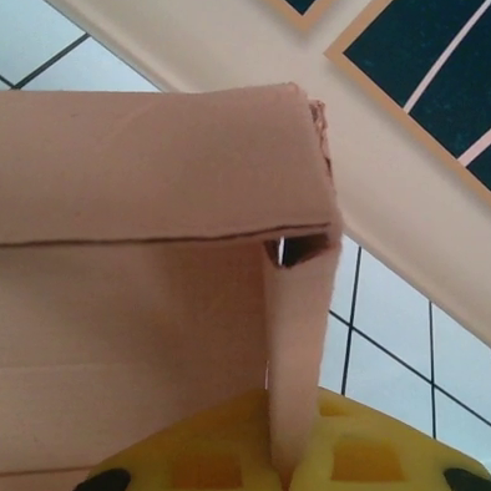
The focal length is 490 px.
To line the gripper up with the dark grid near (355, 281), it needs to move 7.2 cm right.
Depth-wise, along the approach, the dark grid near (355, 281) lies in front of the fingers by 30.8 cm.
